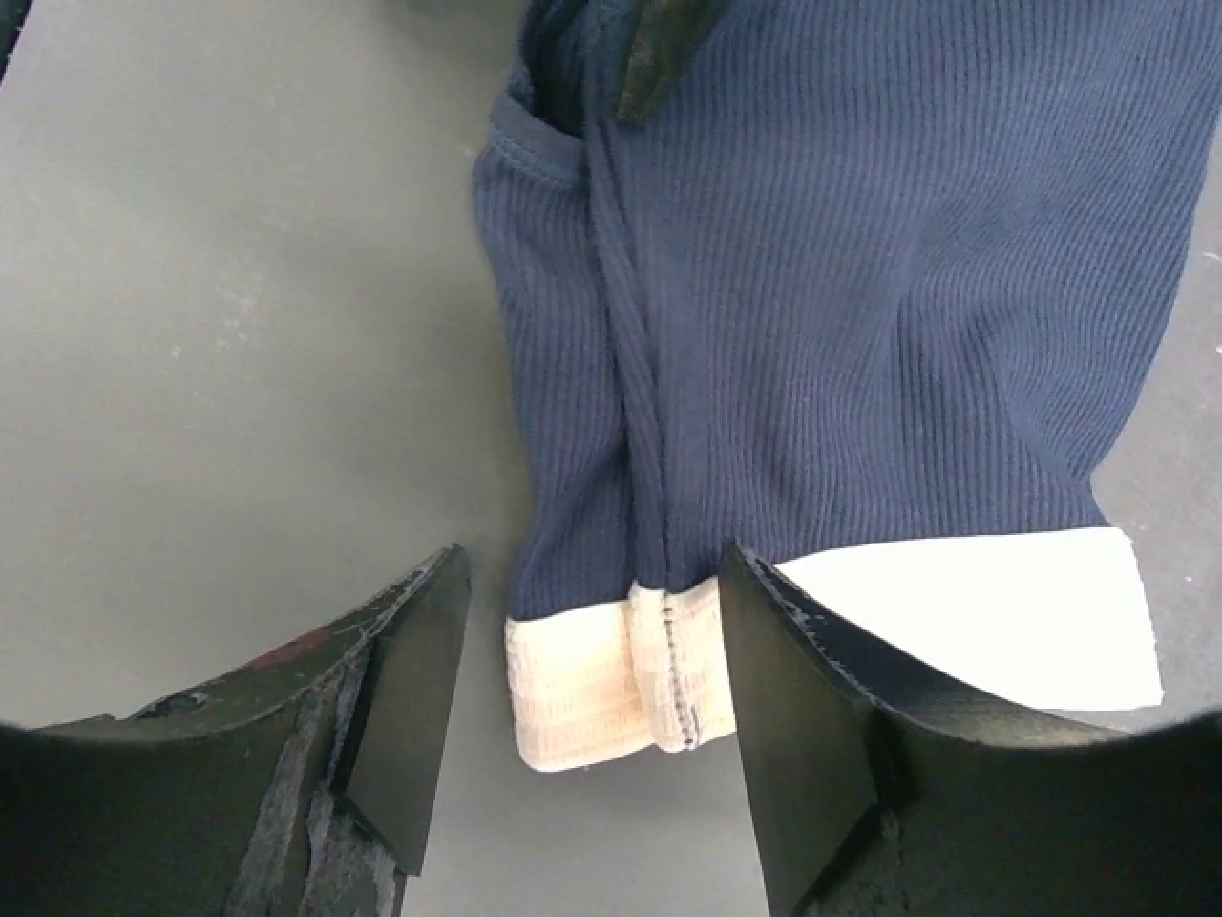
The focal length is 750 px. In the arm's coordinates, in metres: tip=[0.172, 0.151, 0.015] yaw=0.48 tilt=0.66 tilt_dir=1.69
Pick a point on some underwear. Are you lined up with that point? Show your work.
Underwear: at (837, 258)
Spot straight below the gripper: (588, 560)
Offset right in the picture: about 0.046 m
Offset up in the picture: about 0.060 m
Picture right, in the arm's axes = (cos(yaw), sin(yaw)) = (cos(0.48), sin(0.48)) = (0.887, 0.462)
Picture up, in the arm's axes = (-sin(yaw), cos(yaw)) = (-0.462, 0.887)
Move = offset right * picture right + offset up * picture up = 0.046 * (0.887, 0.462) + 0.060 * (-0.462, 0.887) = (0.013, 0.074) m
New position = tip + move = (0.172, 0.151) + (0.013, 0.074) = (0.185, 0.225) m
Distance to move = sqrt(0.013^2 + 0.074^2) = 0.075 m
Lined up (within 0.02 m)? 0.075 >= 0.02, so no
